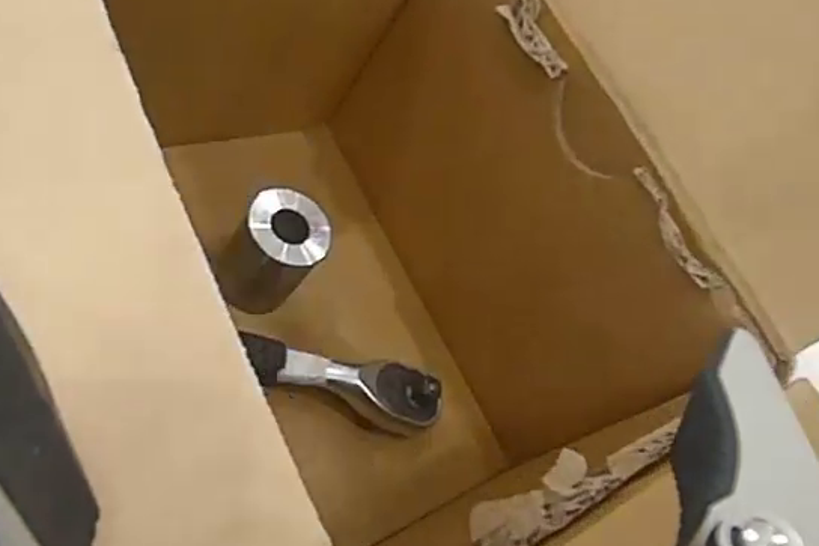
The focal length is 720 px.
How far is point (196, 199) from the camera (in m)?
0.358
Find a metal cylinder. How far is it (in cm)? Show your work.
Pixel: (280, 238)
Edge pixels: (241, 223), (302, 281)
Apparent span = √((302 - 241)² + (281 - 223)²) = 84 px
Actual span ≈ 3.8 cm
Distance from the camera = focal length · actual span / apparent span = 720 · 3.8 / 84 = 32.6 cm
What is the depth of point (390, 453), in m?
0.344
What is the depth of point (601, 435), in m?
0.307
